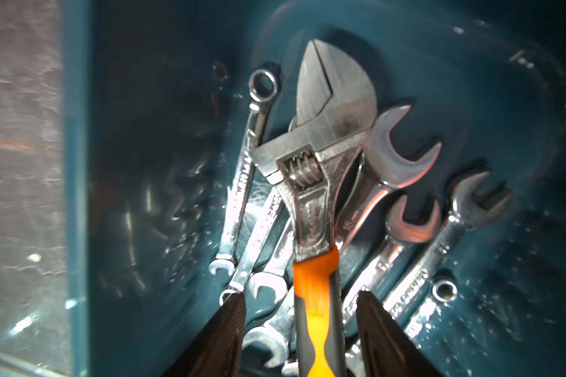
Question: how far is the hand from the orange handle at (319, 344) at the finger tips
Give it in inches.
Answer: 0.7 in

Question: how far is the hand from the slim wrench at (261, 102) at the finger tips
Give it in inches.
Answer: 3.5 in

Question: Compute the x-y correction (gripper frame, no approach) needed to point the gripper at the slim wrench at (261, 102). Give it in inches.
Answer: left 0.7 in, then up 3.0 in

